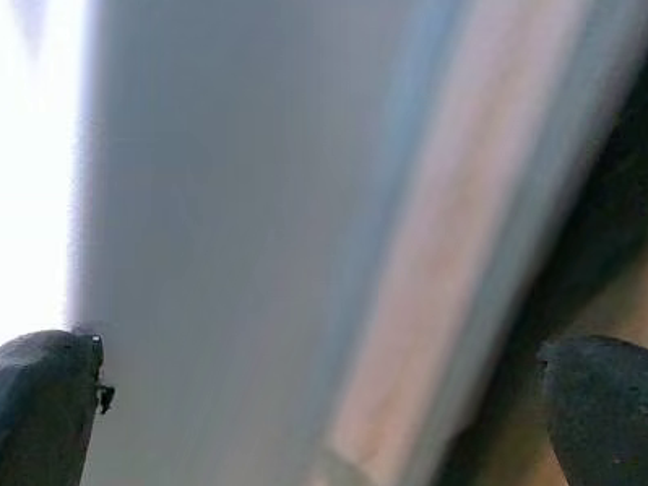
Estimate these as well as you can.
**Give the depth of the spot at pixel (x=614, y=439) relative to the camera.**
I'd say 8.4 centimeters.

**Depth reading at the spot at pixel (x=619, y=472)?**
Roughly 8.3 centimeters from the viewpoint.

**Please determine whether the spot at pixel (x=572, y=475) is closer to the camera than the spot at pixel (x=15, y=480). Yes or no?**
no

**Estimate how far from the lens the spot at pixel (x=635, y=360) is.**
8.6 centimeters, roughly.

**What is the depth value of the spot at pixel (x=629, y=368)?**
Its depth is about 8.4 centimeters.

